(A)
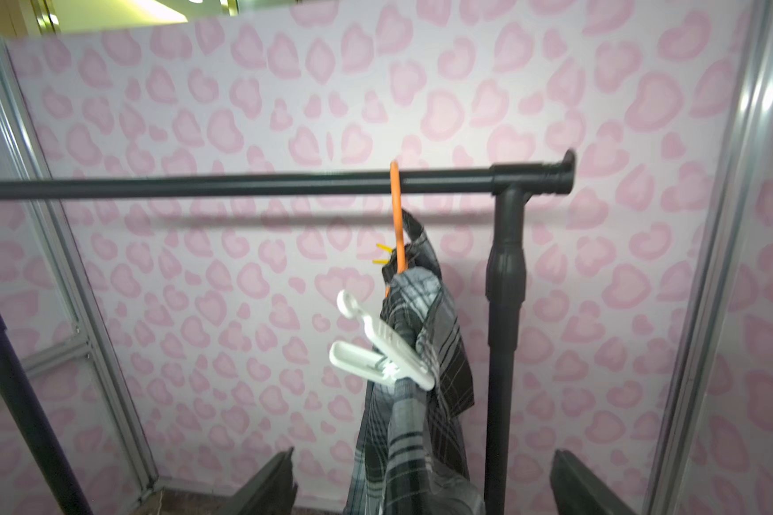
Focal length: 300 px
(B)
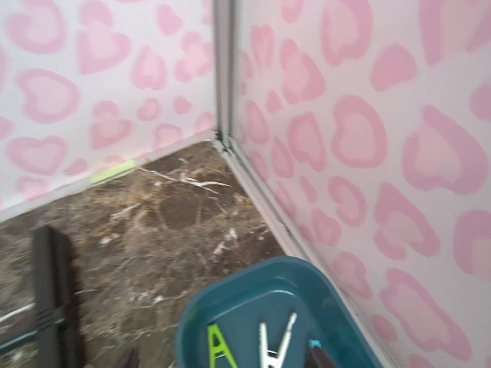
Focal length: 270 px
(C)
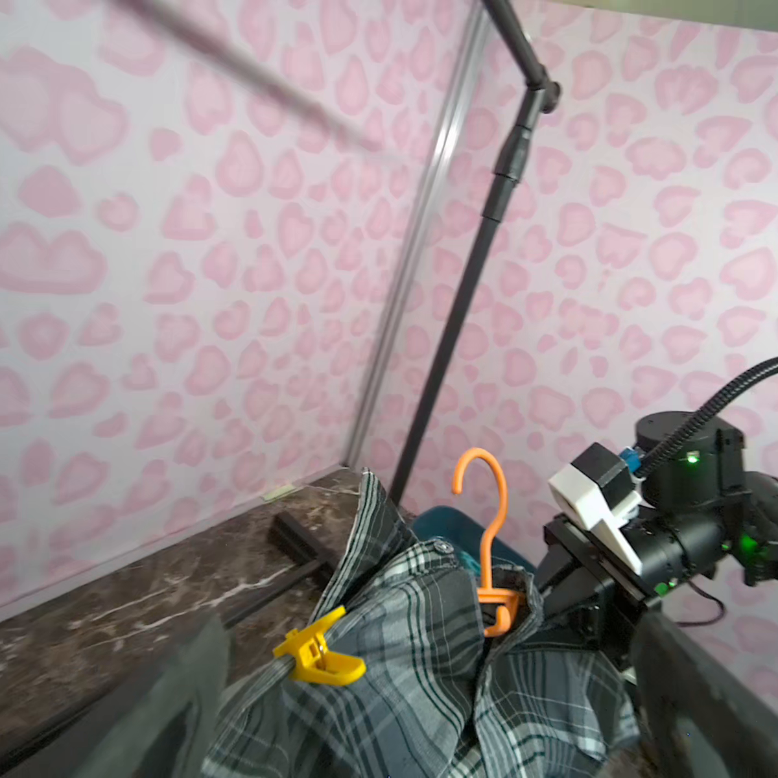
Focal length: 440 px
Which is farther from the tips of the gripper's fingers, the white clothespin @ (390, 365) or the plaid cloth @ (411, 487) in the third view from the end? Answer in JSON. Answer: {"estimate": "white clothespin"}
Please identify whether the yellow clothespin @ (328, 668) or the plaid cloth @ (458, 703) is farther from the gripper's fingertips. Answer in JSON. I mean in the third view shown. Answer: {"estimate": "plaid cloth"}
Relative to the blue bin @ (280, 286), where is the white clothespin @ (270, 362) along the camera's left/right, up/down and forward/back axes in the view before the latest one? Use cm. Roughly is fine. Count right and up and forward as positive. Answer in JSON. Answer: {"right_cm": -2, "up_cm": -6, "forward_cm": -4}
